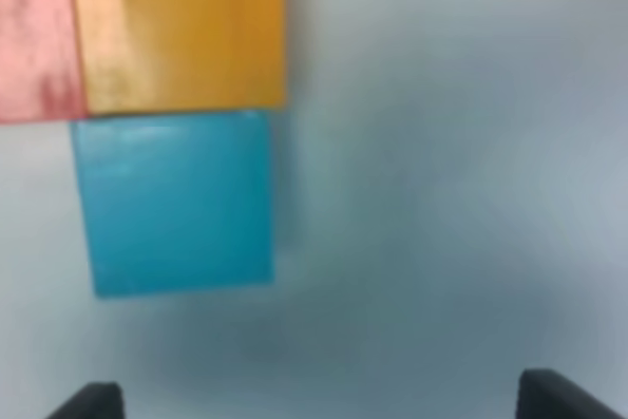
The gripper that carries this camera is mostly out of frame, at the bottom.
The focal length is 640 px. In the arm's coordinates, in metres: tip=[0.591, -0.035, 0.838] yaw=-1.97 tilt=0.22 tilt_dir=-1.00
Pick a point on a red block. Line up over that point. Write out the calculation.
Red block: at (17, 73)
Where the gripper would land: (261, 291)
Gap right in the image ≈ -0.055 m
Gap up in the image ≈ 0.060 m
Image right, in the arm's axes = (cos(yaw), sin(yaw)) = (cos(-1.97), sin(-1.97)) = (-0.389, -0.921)
Image up, in the arm's axes = (-sin(yaw), cos(yaw)) = (0.921, -0.389)
Move = gap right * image right + gap up * image up = -0.055 * (-0.389, -0.921) + 0.060 * (0.921, -0.389) = (0.077, 0.027) m
New position = tip + move = (0.591, -0.035) + (0.077, 0.027) = (0.668, -0.008) m
Distance to move = sqrt(0.077^2 + 0.027^2) = 0.082 m
Lined up before the move (within 0.02 m)? 0.082 >= 0.02, so no
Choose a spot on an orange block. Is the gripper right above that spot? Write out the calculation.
Orange block: at (159, 50)
Where the gripper would land: (261, 291)
Gap right in the image ≈ -0.027 m
Gap up in the image ≈ 0.066 m
Image right, in the arm's axes = (cos(yaw), sin(yaw)) = (cos(-1.97), sin(-1.97)) = (-0.389, -0.921)
Image up, in the arm's axes = (-sin(yaw), cos(yaw)) = (0.921, -0.389)
Move = gap right * image right + gap up * image up = -0.027 * (-0.389, -0.921) + 0.066 * (0.921, -0.389) = (0.071, -0.001) m
New position = tip + move = (0.591, -0.035) + (0.071, -0.001) = (0.662, -0.036) m
Distance to move = sqrt(0.071^2 + (-0.001)^2) = 0.071 m
Lined up (within 0.02 m)? 0.071 >= 0.02, so no
